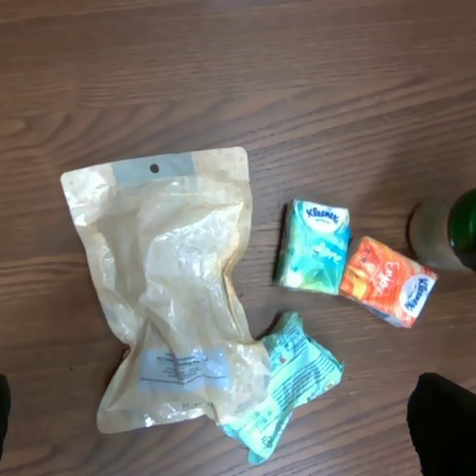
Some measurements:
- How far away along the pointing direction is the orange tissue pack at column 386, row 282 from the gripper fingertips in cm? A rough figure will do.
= 24
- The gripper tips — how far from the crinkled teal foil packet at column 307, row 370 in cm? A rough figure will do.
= 28
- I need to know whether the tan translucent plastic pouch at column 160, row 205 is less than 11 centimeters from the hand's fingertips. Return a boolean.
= false
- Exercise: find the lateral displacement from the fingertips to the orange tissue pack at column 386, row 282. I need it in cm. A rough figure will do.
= 16 right
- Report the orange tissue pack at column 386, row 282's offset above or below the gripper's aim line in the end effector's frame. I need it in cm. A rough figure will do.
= 12 down
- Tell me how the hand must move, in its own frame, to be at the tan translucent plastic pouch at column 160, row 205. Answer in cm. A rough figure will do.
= 3 left, then 5 down, then 25 forward
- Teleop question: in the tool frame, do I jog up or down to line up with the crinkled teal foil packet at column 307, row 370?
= down
